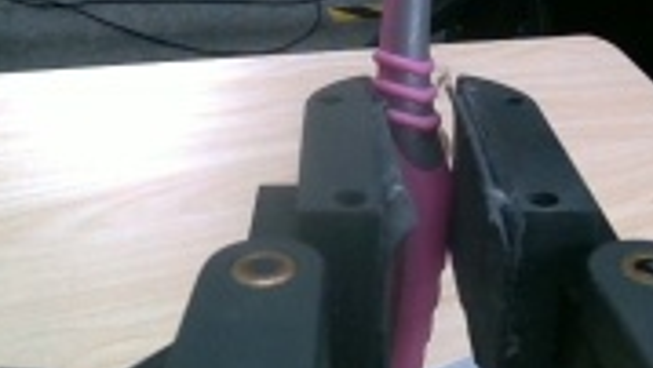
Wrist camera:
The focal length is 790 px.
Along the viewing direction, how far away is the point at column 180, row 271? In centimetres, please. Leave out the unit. 37.0
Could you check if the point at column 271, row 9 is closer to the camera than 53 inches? Nope.
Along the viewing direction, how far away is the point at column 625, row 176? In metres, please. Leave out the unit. 0.522
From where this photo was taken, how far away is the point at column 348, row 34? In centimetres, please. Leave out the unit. 174.1
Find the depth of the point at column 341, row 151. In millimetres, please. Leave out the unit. 87
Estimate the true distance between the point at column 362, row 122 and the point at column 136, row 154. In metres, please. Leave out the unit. 0.333
